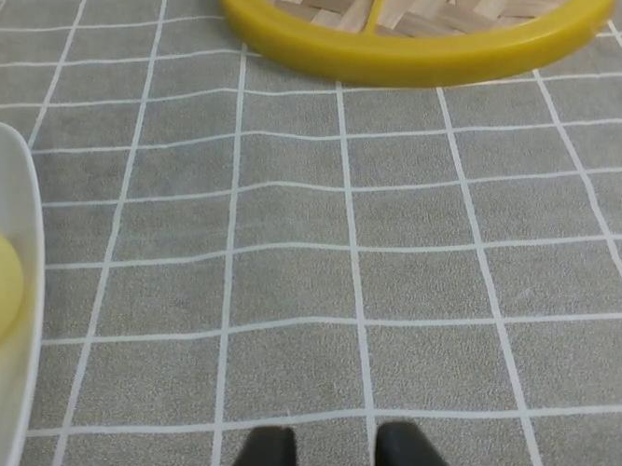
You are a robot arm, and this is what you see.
The surface at x=1, y=361 vs the surface at x=158, y=106: is the first one nearer the camera?
yes

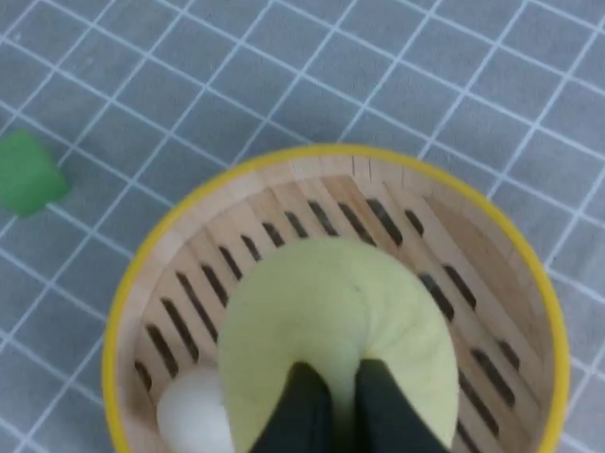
The surface at x=511, y=251 vs the surface at x=152, y=148: is the first one nearer the camera?
yes

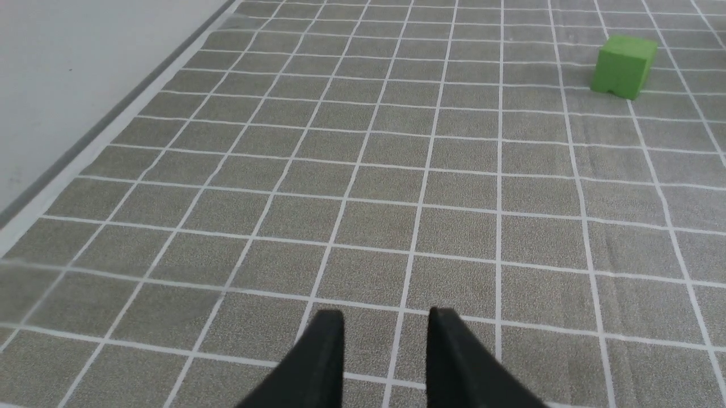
The surface at x=610, y=28 vs the surface at x=466, y=385: is the first one nearer the camera?
no

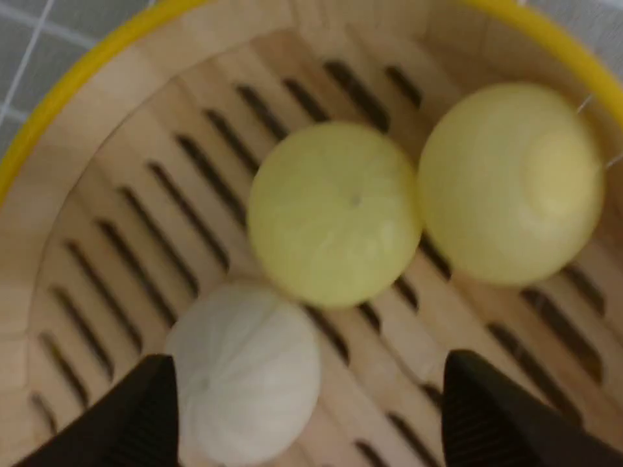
The surface at x=582, y=233 vs the surface at x=145, y=268: is the first one nearer the camera?
yes

